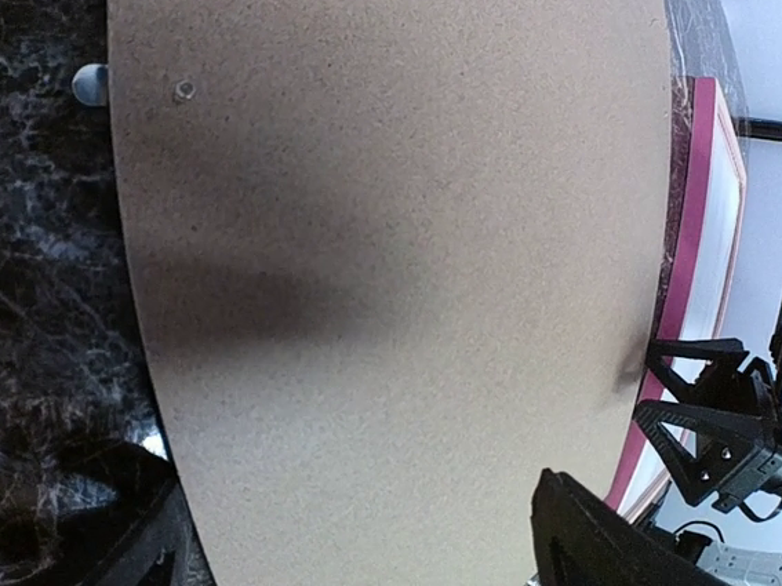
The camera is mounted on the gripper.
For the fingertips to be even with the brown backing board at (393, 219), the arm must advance 48mm.
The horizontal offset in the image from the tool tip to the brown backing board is 8mm right.
